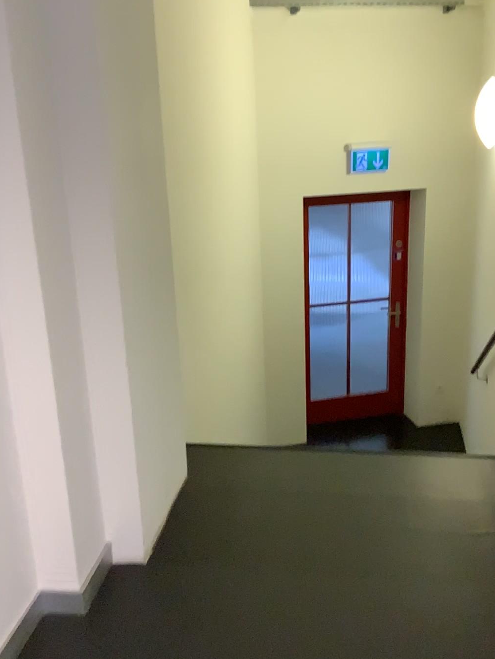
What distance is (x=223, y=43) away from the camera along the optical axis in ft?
13.3

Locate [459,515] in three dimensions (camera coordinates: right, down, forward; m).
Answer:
(0.76, 0.67, 2.78)

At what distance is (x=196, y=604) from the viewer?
2.40 meters

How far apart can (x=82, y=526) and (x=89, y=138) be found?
116cm

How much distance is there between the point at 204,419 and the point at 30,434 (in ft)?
6.70

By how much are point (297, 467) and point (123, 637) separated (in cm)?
114

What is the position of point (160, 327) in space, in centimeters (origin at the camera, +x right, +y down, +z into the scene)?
(-29, -1, 268)

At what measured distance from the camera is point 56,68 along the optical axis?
2134mm

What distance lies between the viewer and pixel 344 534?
2712mm

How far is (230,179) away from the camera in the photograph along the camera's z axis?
165 inches

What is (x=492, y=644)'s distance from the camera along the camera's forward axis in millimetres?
2172

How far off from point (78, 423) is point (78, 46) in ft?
3.54

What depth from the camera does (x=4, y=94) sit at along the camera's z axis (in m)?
1.91

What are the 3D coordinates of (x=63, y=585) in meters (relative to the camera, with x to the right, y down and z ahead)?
(-0.54, 0.76, 2.35)

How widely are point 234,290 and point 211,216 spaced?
0.41m

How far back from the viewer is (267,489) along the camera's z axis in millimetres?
3037

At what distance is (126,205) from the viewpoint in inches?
95.2
